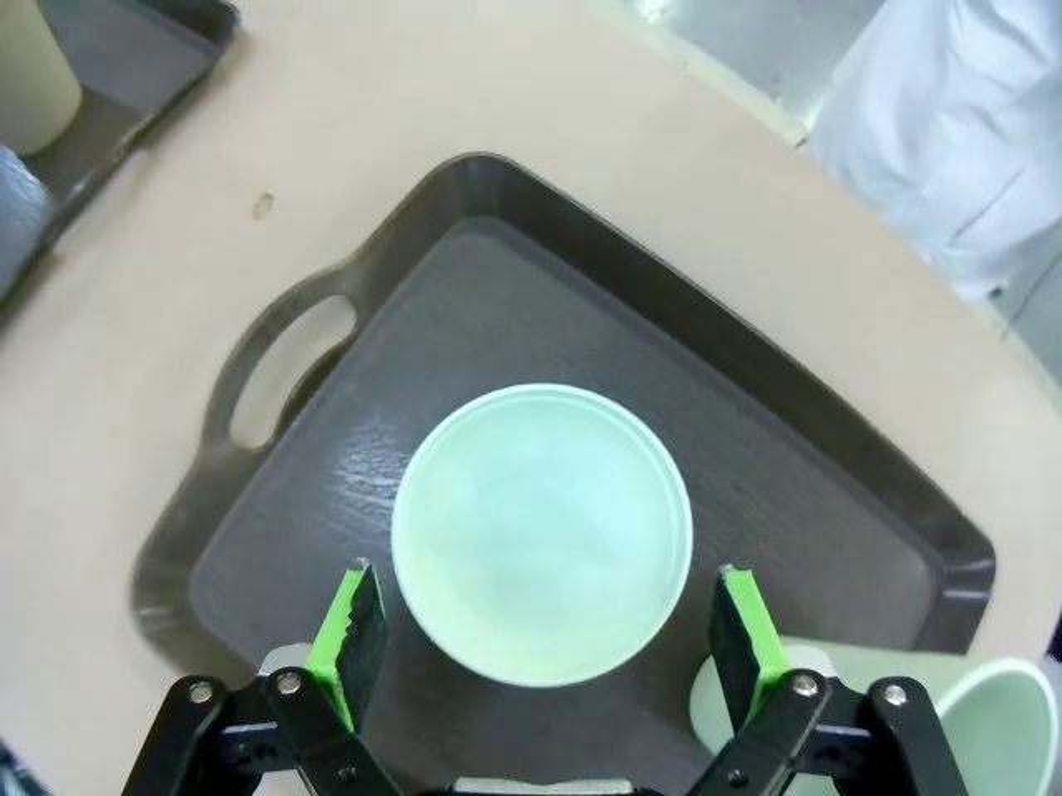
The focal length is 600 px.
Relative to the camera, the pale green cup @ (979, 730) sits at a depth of 15.3 centimeters.
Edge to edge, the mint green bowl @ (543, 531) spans 11.5 centimeters.
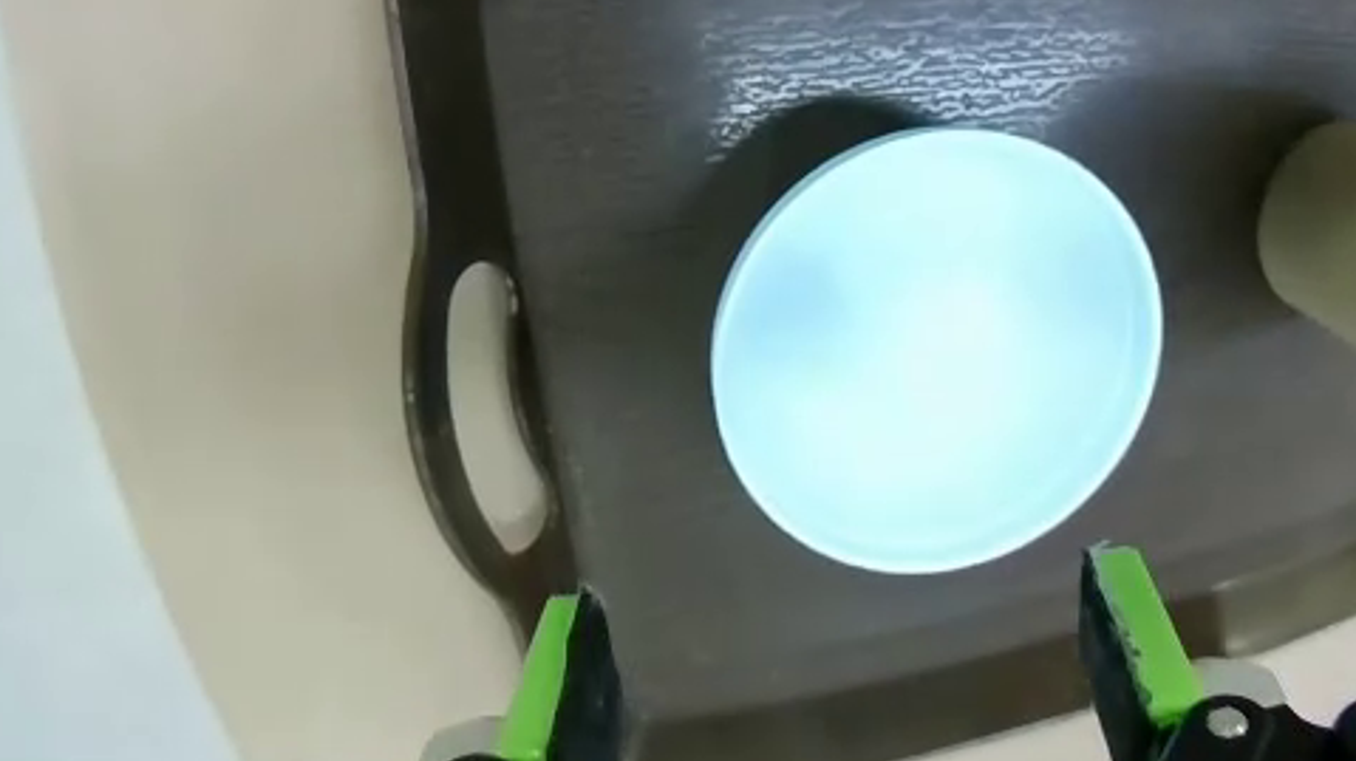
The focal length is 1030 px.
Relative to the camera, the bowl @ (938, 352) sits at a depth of 27.9 centimeters.
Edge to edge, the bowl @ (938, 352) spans 12.2 centimeters.
